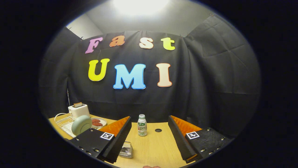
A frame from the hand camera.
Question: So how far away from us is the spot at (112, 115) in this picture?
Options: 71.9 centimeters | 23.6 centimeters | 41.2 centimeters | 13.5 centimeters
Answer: 71.9 centimeters

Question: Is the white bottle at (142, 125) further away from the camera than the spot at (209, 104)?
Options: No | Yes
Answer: No

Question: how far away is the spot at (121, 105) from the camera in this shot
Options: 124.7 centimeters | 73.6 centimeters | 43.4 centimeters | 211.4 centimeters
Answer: 73.6 centimeters

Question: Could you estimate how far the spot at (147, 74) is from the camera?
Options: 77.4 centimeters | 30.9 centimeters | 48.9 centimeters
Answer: 77.4 centimeters

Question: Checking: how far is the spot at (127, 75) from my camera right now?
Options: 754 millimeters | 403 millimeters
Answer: 754 millimeters

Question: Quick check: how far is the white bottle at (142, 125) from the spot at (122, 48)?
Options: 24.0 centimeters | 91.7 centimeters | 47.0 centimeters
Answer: 91.7 centimeters

